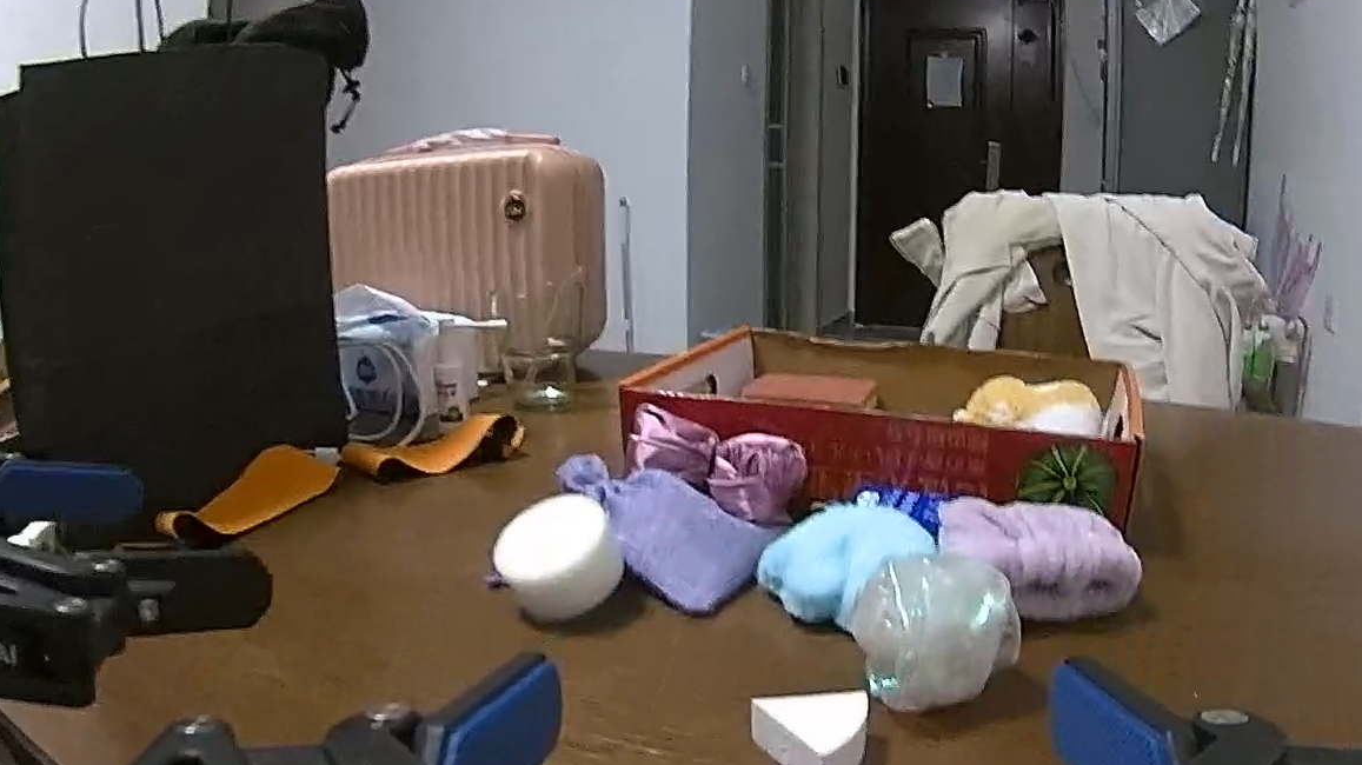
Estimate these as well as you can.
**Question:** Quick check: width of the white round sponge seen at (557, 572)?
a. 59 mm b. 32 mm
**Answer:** a.

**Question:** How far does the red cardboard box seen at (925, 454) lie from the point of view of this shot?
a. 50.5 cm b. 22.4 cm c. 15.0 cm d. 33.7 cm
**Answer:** a.

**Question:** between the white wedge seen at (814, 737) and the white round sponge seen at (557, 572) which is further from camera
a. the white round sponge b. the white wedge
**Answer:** a.

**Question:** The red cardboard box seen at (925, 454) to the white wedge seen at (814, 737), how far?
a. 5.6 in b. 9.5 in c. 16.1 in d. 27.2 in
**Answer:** b.

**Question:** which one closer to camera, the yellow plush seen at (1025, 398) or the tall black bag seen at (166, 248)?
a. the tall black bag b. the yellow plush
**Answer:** a.

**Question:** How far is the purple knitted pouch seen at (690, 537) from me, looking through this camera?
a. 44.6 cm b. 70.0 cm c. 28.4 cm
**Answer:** a.

